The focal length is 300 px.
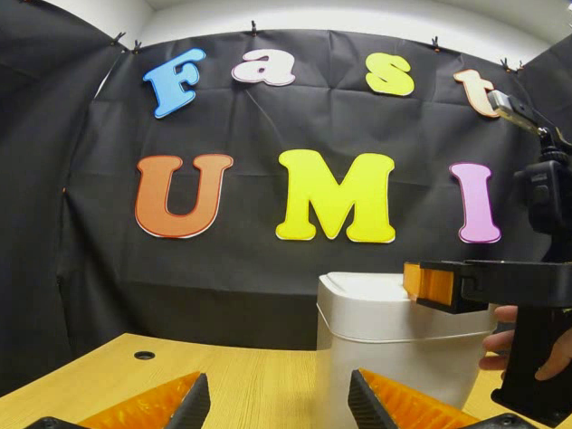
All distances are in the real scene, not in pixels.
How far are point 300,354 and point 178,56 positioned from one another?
3.944 feet

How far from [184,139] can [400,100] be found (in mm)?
725

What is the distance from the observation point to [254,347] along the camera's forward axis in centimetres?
70.2

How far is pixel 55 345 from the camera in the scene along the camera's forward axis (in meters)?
0.580

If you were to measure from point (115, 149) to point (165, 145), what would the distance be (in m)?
0.172

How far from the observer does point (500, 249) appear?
740 mm

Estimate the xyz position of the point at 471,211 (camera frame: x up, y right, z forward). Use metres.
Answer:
(0.034, 0.586, 0.788)

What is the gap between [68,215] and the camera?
27.91 inches

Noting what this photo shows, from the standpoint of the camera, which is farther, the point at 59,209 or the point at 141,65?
the point at 141,65

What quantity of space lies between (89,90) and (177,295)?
88.7cm

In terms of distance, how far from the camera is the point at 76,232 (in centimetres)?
71.5

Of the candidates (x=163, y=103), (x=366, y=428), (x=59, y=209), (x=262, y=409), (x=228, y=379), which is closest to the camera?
(x=366, y=428)

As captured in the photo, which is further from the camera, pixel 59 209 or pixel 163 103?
pixel 163 103

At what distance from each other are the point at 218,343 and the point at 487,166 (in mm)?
1067

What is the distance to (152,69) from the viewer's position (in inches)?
34.37

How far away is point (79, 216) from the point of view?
0.714 m

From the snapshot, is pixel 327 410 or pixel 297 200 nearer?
pixel 327 410

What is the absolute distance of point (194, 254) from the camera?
0.750 metres

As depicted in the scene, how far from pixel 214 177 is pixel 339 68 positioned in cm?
62.0

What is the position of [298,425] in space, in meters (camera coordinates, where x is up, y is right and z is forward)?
(-0.374, 0.021, 0.340)

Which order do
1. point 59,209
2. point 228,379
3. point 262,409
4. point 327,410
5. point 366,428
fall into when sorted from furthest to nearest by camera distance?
point 59,209 → point 228,379 → point 262,409 → point 327,410 → point 366,428

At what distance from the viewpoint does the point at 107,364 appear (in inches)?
18.54

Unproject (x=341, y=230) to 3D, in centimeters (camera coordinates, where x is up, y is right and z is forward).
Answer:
(-4.7, 15.4, 78.8)
